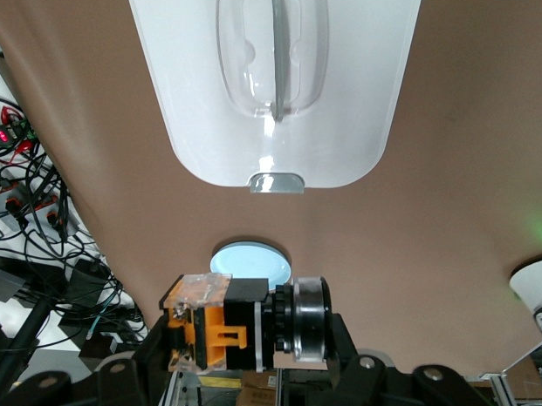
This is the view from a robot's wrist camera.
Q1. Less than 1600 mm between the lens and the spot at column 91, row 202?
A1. yes

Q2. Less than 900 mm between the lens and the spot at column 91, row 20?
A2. yes

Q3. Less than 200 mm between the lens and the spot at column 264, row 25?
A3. no

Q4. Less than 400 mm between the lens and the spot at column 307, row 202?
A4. no

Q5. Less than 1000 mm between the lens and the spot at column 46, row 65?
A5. yes

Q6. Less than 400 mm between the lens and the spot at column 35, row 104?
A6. no

